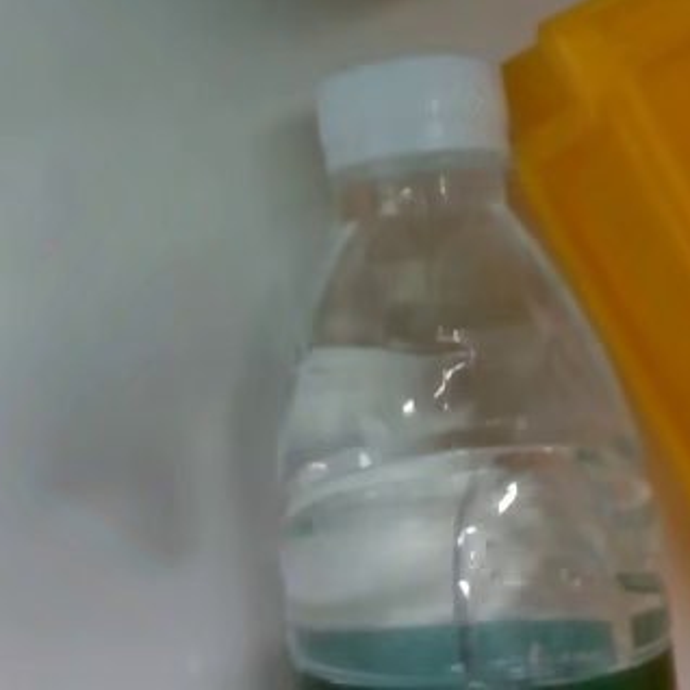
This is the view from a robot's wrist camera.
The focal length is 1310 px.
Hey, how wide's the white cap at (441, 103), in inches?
roughly 0.6 inches
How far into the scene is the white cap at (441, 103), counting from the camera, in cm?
roughly 20.9 centimeters
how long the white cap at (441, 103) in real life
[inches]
roughly 1.2 inches
